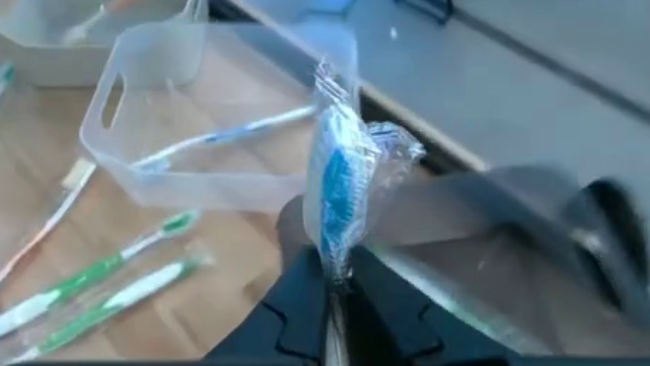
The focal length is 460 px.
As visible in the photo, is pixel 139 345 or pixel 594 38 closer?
pixel 139 345

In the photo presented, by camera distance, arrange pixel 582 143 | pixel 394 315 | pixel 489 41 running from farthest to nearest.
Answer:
pixel 489 41, pixel 582 143, pixel 394 315

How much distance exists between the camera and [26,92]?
43.8cm

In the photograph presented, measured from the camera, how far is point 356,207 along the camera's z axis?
0.095 metres

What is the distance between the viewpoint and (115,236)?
1.165 ft

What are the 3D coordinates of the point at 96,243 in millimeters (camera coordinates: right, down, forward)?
(-182, 48, 351)

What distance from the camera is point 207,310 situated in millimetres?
327

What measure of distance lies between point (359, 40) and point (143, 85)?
1.481m

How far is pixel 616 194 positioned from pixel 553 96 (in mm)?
1471

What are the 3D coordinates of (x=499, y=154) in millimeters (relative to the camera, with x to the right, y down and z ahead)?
(554, -91, 1502)

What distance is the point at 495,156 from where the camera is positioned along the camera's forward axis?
1498 mm

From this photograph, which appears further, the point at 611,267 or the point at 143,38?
the point at 143,38

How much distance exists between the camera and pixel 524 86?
1.677 meters

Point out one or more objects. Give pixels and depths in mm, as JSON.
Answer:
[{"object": "blue toothbrush", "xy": [334, 190], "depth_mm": 95}]

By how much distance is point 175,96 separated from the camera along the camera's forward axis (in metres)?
0.441

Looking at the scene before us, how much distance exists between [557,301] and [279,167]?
0.766 feet

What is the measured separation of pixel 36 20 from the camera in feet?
1.514

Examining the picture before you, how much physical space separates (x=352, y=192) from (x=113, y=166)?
10.78 inches
